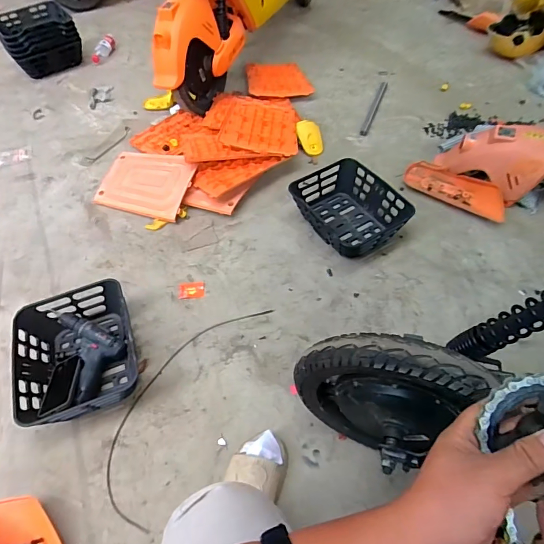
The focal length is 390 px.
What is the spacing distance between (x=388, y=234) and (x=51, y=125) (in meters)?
1.380

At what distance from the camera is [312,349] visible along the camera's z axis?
2.183ft

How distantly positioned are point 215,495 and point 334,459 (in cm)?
53.8

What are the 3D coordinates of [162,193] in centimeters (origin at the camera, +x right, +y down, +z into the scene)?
(-35.2, -25.4, 124.6)

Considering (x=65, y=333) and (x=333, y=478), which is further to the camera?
(x=65, y=333)

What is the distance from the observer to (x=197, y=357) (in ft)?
3.223

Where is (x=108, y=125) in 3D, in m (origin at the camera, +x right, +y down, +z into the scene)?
(-0.646, -0.577, 1.527)

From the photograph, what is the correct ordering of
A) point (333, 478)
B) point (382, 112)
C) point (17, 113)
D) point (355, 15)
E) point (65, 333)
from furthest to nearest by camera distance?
1. point (355, 15)
2. point (17, 113)
3. point (382, 112)
4. point (65, 333)
5. point (333, 478)

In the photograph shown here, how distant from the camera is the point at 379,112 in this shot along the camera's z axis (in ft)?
4.675

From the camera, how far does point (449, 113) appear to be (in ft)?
4.516

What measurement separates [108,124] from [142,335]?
3.153 ft

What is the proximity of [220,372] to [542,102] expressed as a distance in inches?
54.23

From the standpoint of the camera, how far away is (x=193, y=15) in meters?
1.252

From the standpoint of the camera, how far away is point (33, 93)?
66.20 inches

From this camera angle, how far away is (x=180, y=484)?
815 millimetres

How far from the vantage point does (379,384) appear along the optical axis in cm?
63.6

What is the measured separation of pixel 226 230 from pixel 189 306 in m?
0.277

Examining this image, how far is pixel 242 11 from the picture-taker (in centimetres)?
145.7

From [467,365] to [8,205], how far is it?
142.7cm

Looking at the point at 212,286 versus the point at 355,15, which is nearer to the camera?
the point at 212,286

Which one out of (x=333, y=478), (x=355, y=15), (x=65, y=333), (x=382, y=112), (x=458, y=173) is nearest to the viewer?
(x=333, y=478)

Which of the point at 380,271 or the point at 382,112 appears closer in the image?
the point at 380,271

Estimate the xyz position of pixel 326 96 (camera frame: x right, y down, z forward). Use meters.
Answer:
(0.218, -0.704, 1.550)
